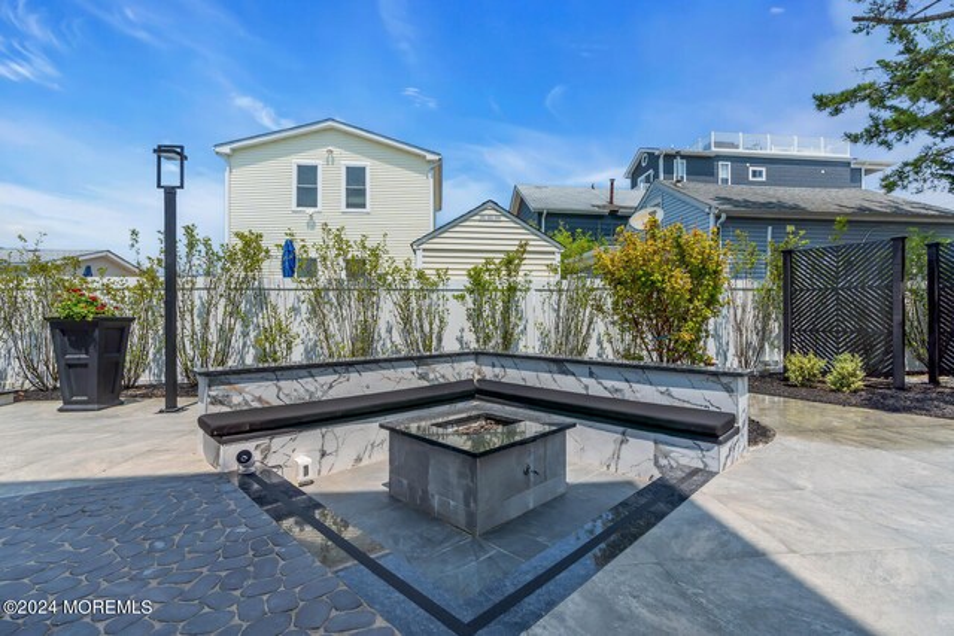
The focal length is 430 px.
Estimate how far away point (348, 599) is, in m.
1.739
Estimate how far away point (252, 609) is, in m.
1.688
